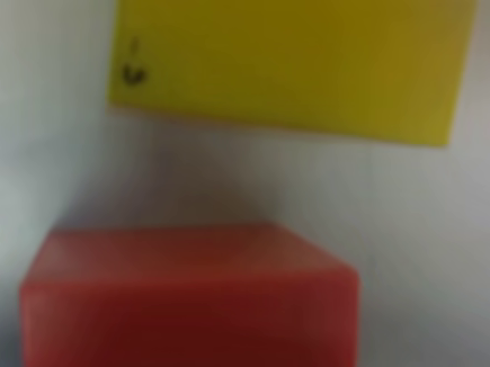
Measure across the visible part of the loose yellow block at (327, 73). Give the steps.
True size ≈ 3.7 cm
Endpoints: (109, 73), (462, 73)
Size in the image = 462 − 109 = 353 px
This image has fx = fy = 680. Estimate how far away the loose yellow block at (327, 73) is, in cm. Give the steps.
Depth = focal length × true size / size in the image = 680 × 3.7 / 353 = 7.1 cm
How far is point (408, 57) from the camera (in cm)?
7.3
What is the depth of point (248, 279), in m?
0.086
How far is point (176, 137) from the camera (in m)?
0.110
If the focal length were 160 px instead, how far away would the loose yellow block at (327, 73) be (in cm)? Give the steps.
Depth = focal length × true size / size in the image = 160 × 3.7 / 353 = 1.7 cm
